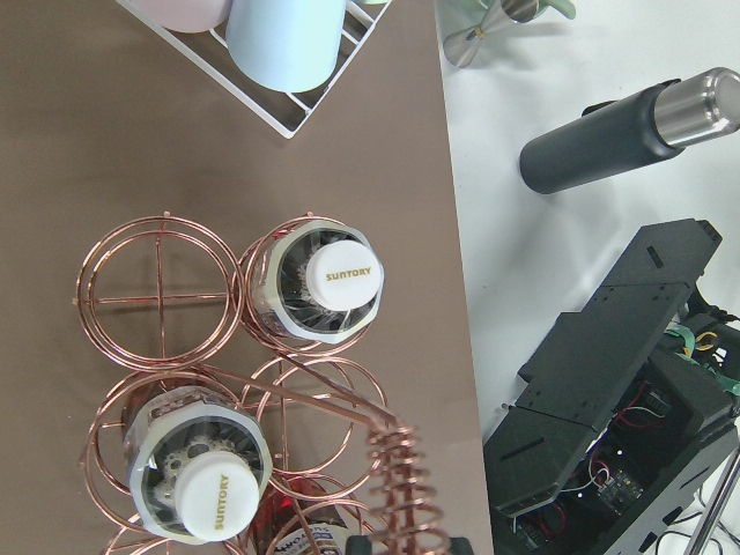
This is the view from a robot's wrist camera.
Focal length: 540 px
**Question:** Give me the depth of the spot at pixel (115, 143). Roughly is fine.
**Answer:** 40 cm.

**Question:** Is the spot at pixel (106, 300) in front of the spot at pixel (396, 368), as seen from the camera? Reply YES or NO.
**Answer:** YES.

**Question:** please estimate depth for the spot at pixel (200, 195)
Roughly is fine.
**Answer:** 42 cm.

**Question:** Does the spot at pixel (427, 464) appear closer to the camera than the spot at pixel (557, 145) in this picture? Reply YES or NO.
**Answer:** YES.

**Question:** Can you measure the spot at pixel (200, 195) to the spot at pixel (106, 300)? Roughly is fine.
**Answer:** 11 cm.

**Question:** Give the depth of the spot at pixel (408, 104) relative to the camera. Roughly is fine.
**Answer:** 49 cm.

